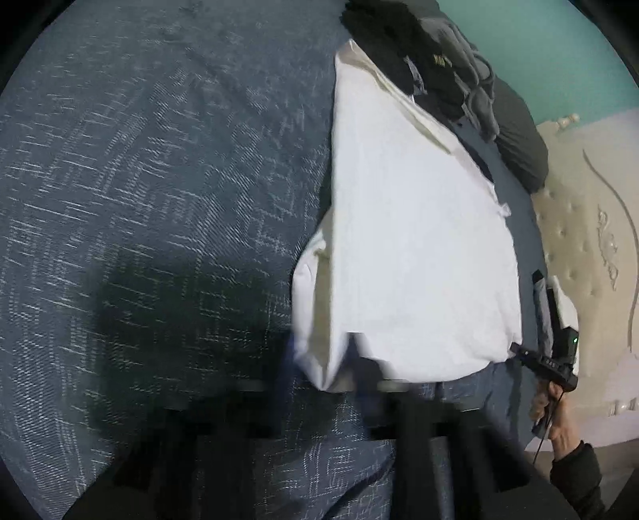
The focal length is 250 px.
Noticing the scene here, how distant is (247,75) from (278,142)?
65 mm

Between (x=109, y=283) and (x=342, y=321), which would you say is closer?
(x=109, y=283)

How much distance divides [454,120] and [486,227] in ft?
1.05

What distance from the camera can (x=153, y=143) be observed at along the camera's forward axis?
3.42 inches

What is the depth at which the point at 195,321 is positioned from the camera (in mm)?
92

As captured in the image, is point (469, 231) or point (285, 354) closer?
point (285, 354)

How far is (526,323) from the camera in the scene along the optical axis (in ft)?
1.55

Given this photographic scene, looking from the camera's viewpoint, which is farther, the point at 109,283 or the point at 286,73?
the point at 286,73

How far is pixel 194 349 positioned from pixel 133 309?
3.1 centimetres

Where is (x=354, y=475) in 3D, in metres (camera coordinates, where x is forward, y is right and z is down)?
(0.119, 0.023, 0.133)

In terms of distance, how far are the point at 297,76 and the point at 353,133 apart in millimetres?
71

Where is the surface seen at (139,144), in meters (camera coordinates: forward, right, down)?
(0.082, -0.086, -0.061)

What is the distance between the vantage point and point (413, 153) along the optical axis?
0.21 meters

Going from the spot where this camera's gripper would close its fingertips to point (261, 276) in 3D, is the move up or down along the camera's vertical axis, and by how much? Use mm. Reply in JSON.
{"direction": "up", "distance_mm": 33}

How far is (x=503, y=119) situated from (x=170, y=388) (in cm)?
104.6

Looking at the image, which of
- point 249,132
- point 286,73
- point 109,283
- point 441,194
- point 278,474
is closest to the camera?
point 109,283

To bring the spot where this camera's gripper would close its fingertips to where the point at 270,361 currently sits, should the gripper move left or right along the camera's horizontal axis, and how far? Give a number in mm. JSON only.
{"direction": "left", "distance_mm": 23}

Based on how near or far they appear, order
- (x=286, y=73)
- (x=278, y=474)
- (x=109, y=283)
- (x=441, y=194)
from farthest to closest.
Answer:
1. (x=441, y=194)
2. (x=286, y=73)
3. (x=278, y=474)
4. (x=109, y=283)

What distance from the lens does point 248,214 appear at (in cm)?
11.3

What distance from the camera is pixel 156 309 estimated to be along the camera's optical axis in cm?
8.3

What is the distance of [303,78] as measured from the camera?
6.17 inches

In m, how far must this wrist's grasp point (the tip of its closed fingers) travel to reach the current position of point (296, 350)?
0.02

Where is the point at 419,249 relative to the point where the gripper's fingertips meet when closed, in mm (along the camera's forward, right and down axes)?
(53, 79, -53)

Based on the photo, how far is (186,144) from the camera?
9.7 centimetres

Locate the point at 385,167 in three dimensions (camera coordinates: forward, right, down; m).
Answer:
(0.177, 0.052, -0.082)

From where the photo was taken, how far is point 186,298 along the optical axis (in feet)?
0.30

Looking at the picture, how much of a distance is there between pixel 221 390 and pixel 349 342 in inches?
2.49
